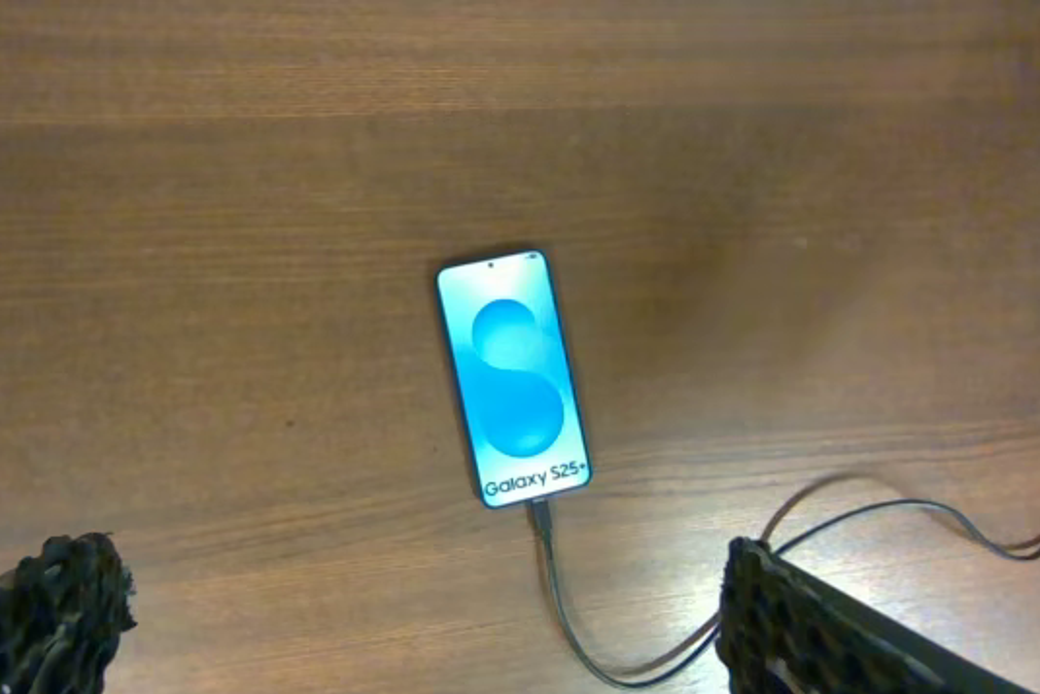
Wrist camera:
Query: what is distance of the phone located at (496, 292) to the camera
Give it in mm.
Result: 406 millimeters
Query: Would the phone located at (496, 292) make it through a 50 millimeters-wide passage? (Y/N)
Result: N
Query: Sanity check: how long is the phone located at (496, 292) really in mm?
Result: 155 millimeters
